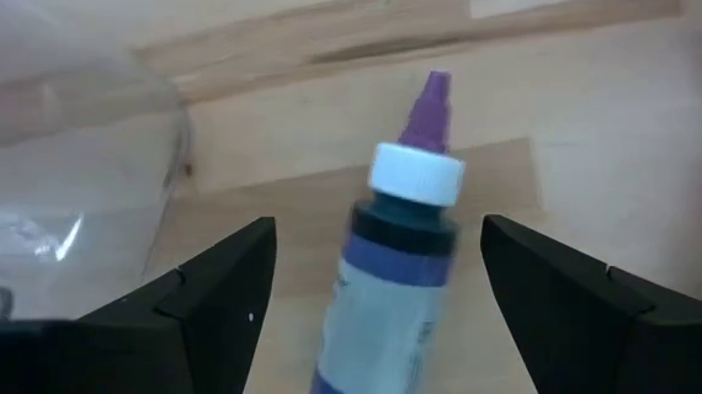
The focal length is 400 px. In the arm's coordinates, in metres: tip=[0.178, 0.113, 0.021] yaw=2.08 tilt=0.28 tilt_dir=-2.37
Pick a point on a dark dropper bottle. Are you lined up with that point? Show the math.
Dark dropper bottle: at (392, 264)
Going straight down, the gripper lands at: (389, 240)
Gap right in the picture: about 0.001 m
Gap up in the picture: about -0.005 m
Picture right, in the arm's axes = (cos(yaw), sin(yaw)) = (cos(2.08), sin(2.08)) = (-0.487, 0.873)
Picture up, in the arm's axes = (-sin(yaw), cos(yaw)) = (-0.873, -0.487)
Move = gap right * picture right + gap up * picture up = 0.001 * (-0.487, 0.873) + (-0.005) * (-0.873, -0.487) = (0.004, 0.003) m
Target = tip + move = (0.178, 0.113) + (0.004, 0.003) = (0.182, 0.116) m
Distance to move = sqrt(0.004^2 + 0.003^2) = 0.005 m
Lined up (within 0.02 m)? 0.005 < 0.02, so yes
